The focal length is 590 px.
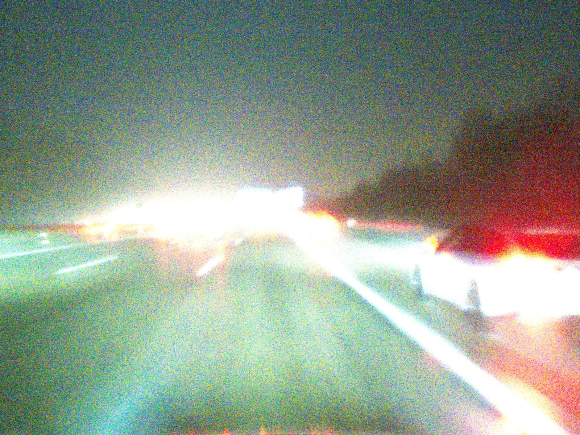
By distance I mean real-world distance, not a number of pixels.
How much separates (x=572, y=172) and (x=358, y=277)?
30.5m

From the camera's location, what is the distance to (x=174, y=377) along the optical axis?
568 cm

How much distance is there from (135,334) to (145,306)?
232 cm

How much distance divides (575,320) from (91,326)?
5.89 metres

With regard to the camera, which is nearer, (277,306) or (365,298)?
(277,306)

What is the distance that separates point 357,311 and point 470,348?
2.97 metres

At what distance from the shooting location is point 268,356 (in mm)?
6442

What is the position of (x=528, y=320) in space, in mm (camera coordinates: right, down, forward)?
(2623, 1085, 6492)

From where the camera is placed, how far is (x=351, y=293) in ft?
38.3

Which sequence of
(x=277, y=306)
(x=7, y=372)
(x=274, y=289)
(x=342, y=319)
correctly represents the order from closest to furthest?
1. (x=7, y=372)
2. (x=342, y=319)
3. (x=277, y=306)
4. (x=274, y=289)

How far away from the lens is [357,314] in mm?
9346

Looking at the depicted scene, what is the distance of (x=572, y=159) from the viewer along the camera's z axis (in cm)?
3921

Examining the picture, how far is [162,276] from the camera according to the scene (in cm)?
1389

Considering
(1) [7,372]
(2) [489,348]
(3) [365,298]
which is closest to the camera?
(1) [7,372]

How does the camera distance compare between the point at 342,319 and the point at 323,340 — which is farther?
the point at 342,319

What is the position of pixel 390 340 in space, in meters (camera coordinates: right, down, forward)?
(1.26, 1.48, 7.40)

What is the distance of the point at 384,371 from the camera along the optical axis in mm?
5958

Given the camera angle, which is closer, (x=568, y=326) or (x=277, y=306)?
(x=568, y=326)

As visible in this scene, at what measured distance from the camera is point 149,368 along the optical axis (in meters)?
5.86

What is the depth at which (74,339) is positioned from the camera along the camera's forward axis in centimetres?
710

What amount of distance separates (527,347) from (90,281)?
1007cm

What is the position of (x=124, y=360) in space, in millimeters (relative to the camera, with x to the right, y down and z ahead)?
(-1731, 1425, 6086)

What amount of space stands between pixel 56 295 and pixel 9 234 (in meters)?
15.0
